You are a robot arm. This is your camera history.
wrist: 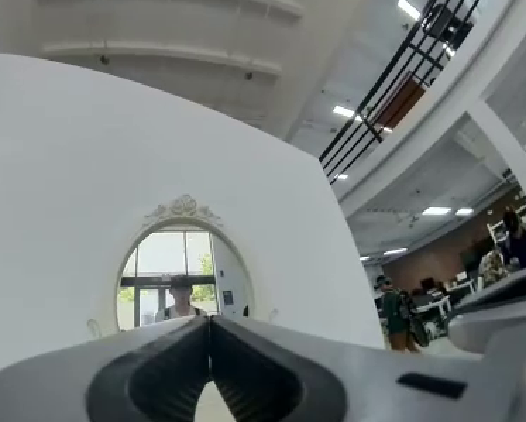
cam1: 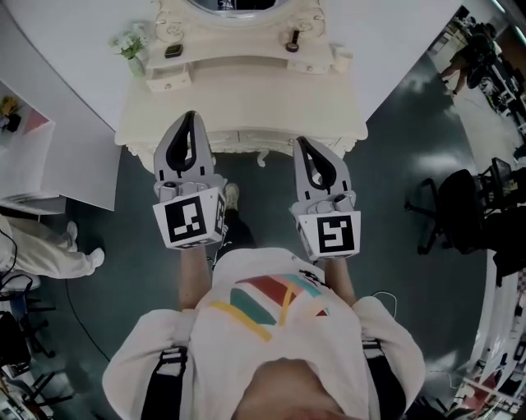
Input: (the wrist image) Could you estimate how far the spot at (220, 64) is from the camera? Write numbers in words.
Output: Four hundred four centimetres
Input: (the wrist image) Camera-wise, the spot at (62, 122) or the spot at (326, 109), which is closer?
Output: The spot at (62, 122)
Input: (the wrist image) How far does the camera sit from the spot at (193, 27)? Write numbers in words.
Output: Three hundred twenty-eight centimetres
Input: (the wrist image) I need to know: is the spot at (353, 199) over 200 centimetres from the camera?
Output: Yes
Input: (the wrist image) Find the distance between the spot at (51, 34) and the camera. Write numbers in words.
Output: Two hundred six centimetres
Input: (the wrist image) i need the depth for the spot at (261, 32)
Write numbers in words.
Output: Three hundred seventy-eight centimetres
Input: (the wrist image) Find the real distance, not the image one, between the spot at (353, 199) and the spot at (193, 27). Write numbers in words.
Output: Four hundred thirty-three centimetres
